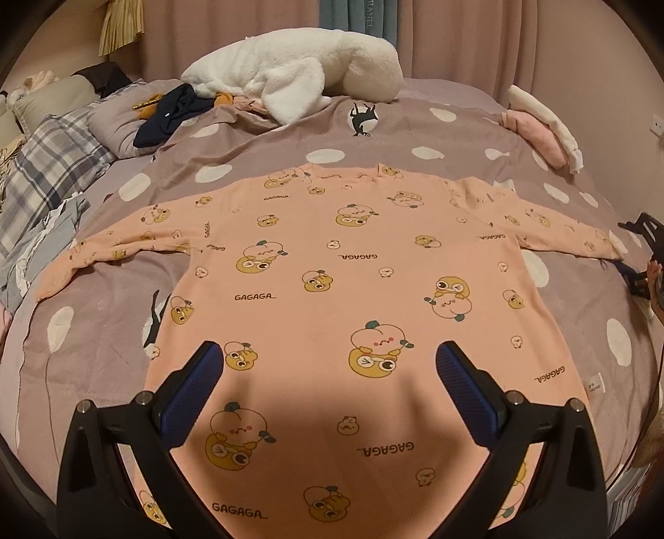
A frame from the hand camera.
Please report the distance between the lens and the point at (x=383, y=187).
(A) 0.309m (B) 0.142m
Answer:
A
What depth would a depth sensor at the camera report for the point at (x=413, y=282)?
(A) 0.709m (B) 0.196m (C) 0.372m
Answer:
B
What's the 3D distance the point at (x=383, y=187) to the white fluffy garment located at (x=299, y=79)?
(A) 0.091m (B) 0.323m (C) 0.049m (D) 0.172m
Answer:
B
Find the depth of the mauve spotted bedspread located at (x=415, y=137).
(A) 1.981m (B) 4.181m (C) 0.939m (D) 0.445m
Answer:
D
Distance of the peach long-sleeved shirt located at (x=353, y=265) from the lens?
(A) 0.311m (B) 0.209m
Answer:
B
